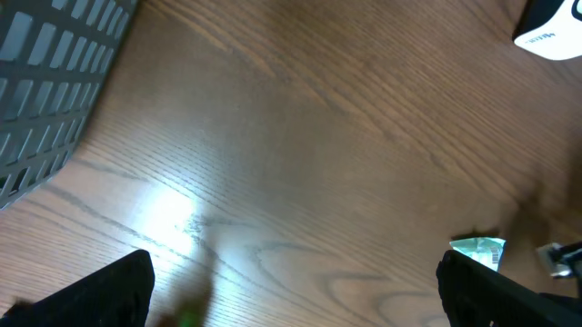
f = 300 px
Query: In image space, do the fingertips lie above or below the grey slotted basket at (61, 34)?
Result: below
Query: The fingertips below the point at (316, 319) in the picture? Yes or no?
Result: no
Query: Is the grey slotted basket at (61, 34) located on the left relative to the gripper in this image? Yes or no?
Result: yes
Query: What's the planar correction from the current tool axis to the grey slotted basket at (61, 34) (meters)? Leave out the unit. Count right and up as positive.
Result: (-0.151, 0.064)
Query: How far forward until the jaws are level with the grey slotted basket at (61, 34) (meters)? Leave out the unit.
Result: 0.138
